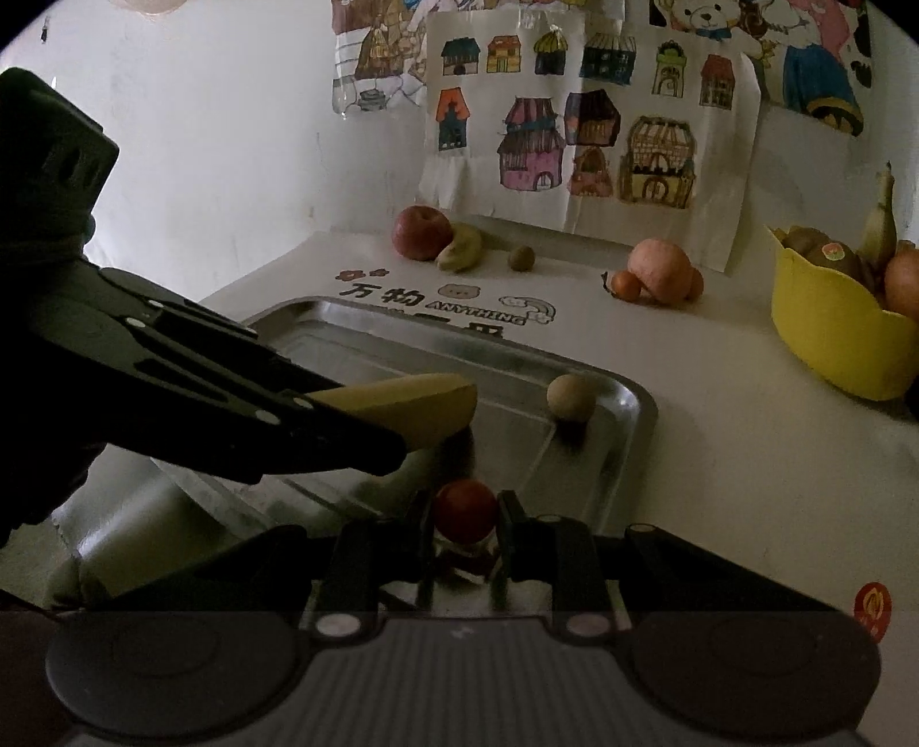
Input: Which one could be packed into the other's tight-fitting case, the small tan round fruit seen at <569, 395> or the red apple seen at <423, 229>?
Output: the small tan round fruit
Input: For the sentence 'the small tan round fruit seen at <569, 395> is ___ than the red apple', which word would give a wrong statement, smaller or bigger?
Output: bigger
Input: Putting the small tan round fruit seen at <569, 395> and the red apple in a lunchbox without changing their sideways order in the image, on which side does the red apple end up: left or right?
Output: left
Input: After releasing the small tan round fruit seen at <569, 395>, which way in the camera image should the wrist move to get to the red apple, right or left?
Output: left
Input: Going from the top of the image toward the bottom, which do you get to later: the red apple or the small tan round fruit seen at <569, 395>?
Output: the small tan round fruit
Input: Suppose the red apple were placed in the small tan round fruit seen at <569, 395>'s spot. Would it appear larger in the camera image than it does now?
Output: yes
